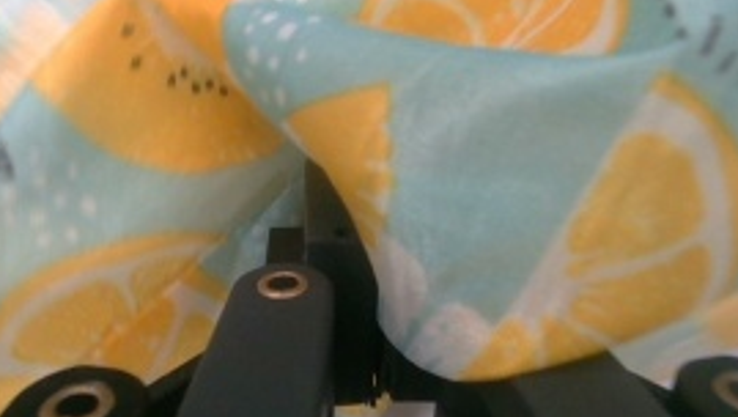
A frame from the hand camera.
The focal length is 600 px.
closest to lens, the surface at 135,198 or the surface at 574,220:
The surface at 574,220.
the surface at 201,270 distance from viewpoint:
134mm.
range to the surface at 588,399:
62mm.
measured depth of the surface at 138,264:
127mm.
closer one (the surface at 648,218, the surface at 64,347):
The surface at 648,218.
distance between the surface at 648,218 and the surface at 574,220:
9mm.
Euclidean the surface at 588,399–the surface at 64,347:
112mm.
